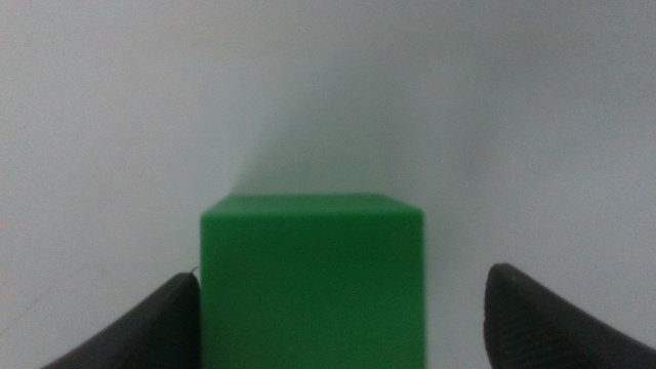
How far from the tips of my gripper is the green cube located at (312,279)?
approximately 1.5 centimeters
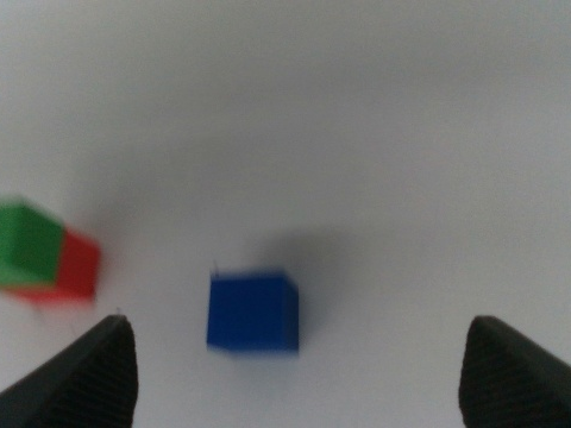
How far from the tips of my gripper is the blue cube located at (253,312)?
approximately 21.8 centimeters
